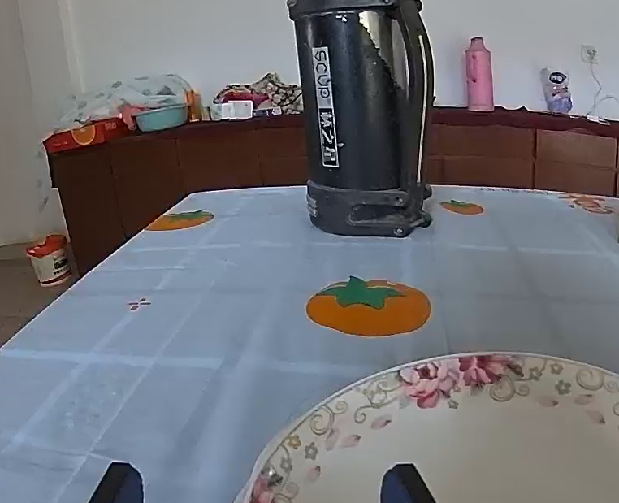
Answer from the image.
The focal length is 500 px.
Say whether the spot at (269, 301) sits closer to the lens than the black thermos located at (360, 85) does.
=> Yes
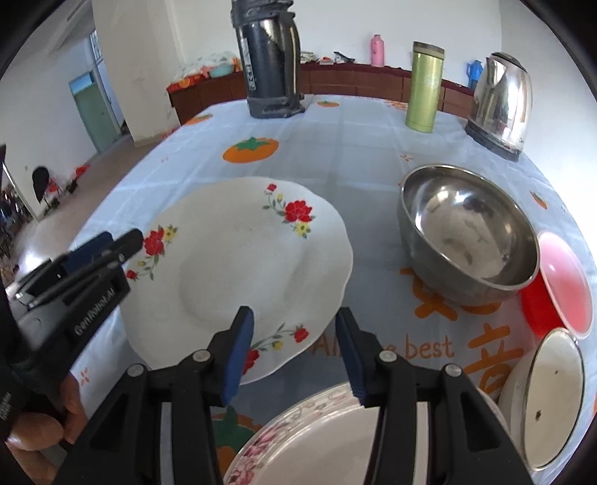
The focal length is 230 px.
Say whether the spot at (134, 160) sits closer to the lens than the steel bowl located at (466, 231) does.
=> No
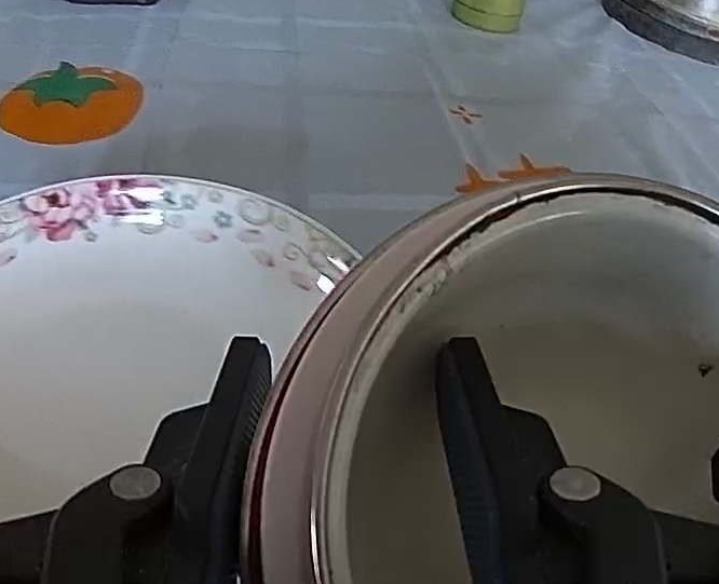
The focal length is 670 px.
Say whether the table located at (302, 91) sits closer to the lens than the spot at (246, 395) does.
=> No
